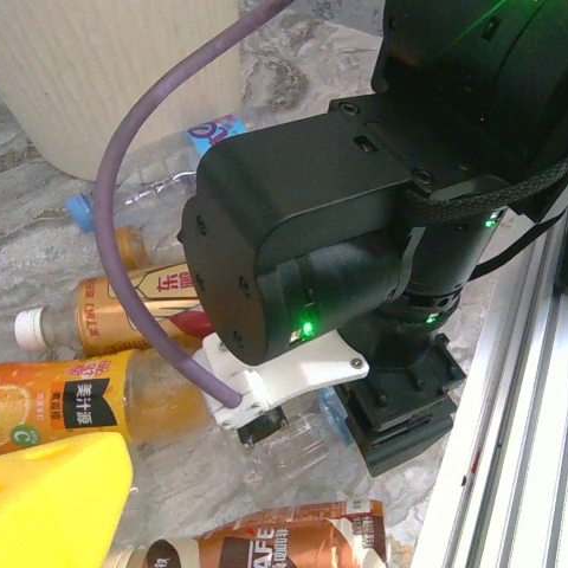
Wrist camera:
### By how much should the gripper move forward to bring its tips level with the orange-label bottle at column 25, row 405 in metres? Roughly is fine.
0.14

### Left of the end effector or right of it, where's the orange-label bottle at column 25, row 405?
left

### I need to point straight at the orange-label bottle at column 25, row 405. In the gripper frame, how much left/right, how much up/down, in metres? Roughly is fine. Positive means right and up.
(-0.20, -0.11)

